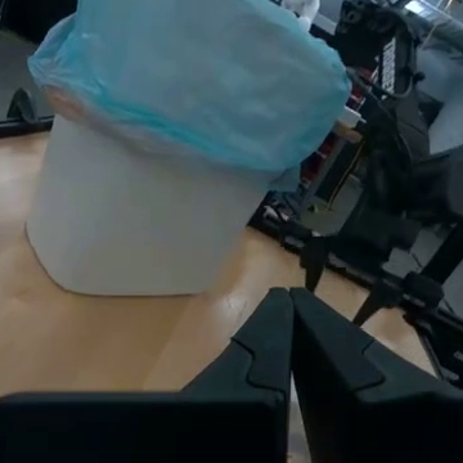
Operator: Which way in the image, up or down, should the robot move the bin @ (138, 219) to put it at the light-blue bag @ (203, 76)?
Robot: up
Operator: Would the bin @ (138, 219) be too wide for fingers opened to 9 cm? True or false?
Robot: true
